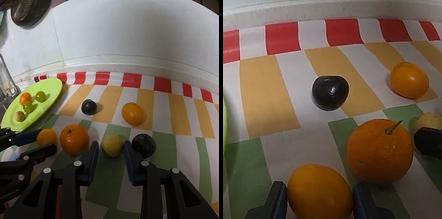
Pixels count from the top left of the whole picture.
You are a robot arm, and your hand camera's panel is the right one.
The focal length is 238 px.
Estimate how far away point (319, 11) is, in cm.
25.4
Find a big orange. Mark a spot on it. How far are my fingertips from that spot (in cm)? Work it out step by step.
Where the fingertips would meet: pixel (319, 190), depth ~ 13.1 cm
Big orange: pixel (379, 150), depth ~ 12.5 cm
Forward = object depth - fingertip depth = 12.5 - 13.1 = -0.6 cm
Right of the fingertips ~ 3.3 cm
Down from the fingertips ~ -2.3 cm
Straight-line distance = sqrt(forward**2 + right**2 + down**2) = sqrt((-0.6)**2 + 3.3**2 + (-2.3)**2) = 4.1 cm
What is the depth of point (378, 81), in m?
0.22
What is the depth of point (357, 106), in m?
0.19
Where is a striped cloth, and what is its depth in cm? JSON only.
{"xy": [264, 98], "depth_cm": 19.2}
